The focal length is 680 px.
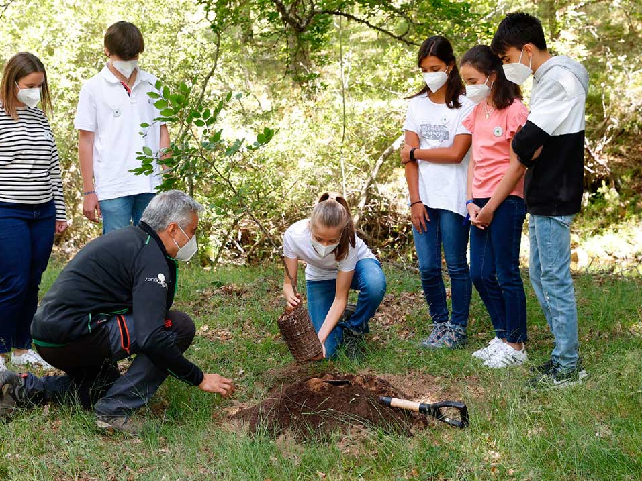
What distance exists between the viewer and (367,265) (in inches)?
198

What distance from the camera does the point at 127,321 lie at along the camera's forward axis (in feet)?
12.6

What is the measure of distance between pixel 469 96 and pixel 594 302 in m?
2.33

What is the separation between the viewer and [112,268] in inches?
148

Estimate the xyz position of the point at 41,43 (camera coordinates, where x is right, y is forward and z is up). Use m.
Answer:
(-5.36, 12.99, 3.79)

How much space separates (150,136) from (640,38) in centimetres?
1051

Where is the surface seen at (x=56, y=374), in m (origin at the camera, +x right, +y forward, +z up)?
(-1.84, 4.72, -0.94)

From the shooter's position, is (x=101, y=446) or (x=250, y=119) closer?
(x=101, y=446)

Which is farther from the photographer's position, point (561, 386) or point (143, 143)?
point (143, 143)

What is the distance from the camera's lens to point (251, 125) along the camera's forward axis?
11.4 metres

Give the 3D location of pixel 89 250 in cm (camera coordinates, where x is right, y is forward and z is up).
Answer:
(-130, 380, -6)

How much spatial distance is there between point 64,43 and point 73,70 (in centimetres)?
50

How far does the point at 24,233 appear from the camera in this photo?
15.4 feet

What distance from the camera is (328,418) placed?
146 inches

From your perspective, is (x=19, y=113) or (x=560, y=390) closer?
(x=560, y=390)

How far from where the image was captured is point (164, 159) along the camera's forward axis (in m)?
4.70

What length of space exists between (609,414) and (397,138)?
27.5 feet

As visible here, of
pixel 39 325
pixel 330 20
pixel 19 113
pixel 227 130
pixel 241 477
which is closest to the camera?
pixel 241 477

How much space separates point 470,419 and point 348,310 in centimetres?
180

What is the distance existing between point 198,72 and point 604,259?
7566mm

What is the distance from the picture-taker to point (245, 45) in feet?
35.4

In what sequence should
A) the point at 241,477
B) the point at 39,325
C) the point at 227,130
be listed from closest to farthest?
1. the point at 241,477
2. the point at 39,325
3. the point at 227,130

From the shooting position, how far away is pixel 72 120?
42.2 feet
